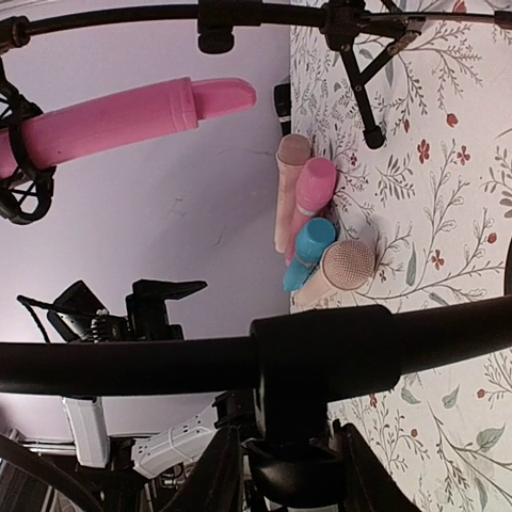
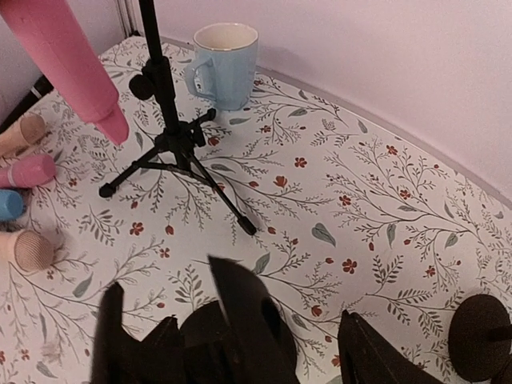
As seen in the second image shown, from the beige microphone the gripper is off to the right.
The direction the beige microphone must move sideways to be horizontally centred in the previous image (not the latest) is left.
